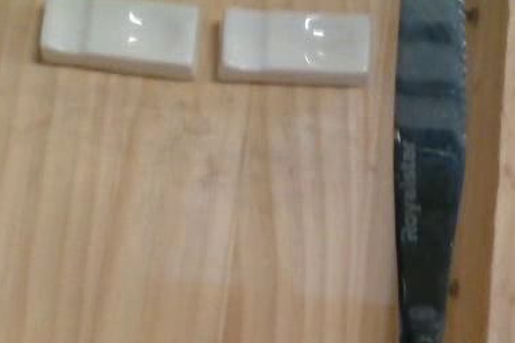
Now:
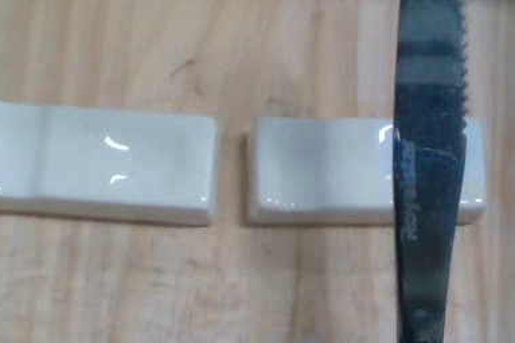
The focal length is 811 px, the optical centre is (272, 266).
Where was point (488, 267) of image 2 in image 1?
[372, 115]
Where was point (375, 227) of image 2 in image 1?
[300, 86]
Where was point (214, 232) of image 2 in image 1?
[195, 85]
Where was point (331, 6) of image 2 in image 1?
out of view
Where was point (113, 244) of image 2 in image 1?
[131, 89]
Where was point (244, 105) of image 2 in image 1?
[218, 2]
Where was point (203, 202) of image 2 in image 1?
[189, 63]
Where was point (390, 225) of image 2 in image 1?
[310, 85]
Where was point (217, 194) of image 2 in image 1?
[198, 59]
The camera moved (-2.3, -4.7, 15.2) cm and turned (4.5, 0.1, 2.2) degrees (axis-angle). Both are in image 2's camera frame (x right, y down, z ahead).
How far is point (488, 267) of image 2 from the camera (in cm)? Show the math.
Same point in image 1: (372, 115)
Lens distortion: small
With the camera's turn undone = (372, 115) rotated by (-4.5, -0.1, -2.2) degrees = (365, 176)
Shift in x = 365 − 488 = -123 px
Pixels from centre = 365 − 272 = 93 px
Depth = (focal length × move right − pixels from centre × move ahead) ÷ shift = (811 × (-2.3) − 93 × 15.2) ÷ (-123) = (-1865.3 − 1413.6) ÷ (-123) = -3278.9 ÷ (-123) = 26.7 cm
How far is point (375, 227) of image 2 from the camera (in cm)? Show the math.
Same point in image 1: (300, 86)
Lens distortion: small
With the camera's turn undone = (300, 86) rotated by (-4.5, -0.1, -2.2) degrees = (293, 151)
Shift in x = 293 − 375 = -82 px
Pixels from centre = 293 − 272 = 21 px
Depth = (focal length × move right − pixels from centre × move ahead) ÷ shift = (811 × (-2.3) − 21 × 15.2) ÷ (-82) = (-1865.3 − 319.2) ÷ (-82) = -2184.5 ÷ (-82) = 26.6 cm
